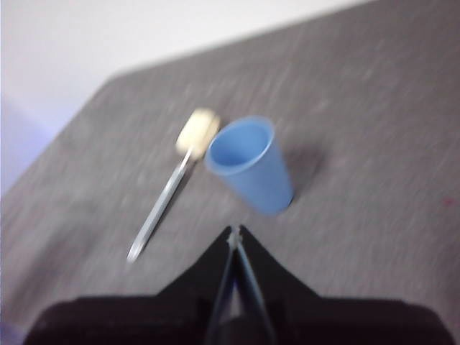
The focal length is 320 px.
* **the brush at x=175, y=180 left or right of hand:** Left
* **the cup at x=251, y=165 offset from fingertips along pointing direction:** 0.190m
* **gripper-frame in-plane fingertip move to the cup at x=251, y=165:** 0.017m to the right; 0.040m down
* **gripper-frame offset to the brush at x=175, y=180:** 0.096m to the left; 0.129m down; 0.362m forward
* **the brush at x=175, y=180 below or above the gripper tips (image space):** Above
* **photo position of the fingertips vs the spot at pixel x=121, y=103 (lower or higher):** Lower
